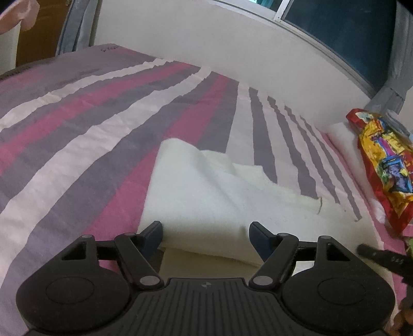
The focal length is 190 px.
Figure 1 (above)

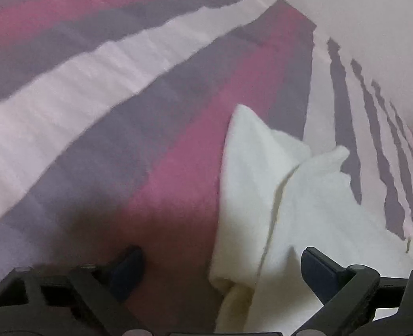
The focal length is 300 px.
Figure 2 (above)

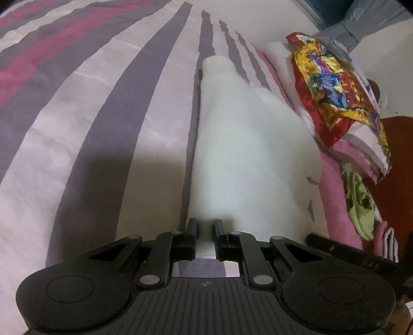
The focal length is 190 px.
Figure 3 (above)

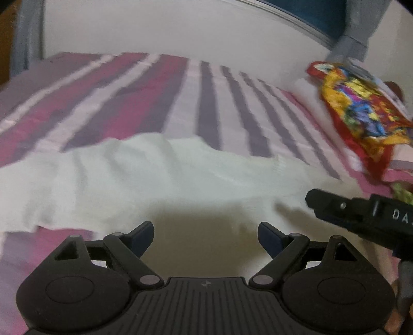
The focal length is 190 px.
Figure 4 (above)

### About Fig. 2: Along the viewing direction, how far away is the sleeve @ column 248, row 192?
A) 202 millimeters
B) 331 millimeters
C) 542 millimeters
A

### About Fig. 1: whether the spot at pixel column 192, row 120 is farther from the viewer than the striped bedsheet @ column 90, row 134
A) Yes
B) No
A

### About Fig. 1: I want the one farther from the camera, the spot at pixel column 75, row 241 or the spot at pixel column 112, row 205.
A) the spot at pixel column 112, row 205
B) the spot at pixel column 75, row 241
A

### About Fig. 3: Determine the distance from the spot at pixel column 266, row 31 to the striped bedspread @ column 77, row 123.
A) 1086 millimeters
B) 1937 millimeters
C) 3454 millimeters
A

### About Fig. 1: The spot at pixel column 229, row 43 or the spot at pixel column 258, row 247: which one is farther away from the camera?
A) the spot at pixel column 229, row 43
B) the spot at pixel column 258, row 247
A

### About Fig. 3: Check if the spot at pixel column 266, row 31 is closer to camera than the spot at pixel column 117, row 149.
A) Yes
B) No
B

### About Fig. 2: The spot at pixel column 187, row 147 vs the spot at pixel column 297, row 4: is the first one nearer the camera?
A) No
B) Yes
B

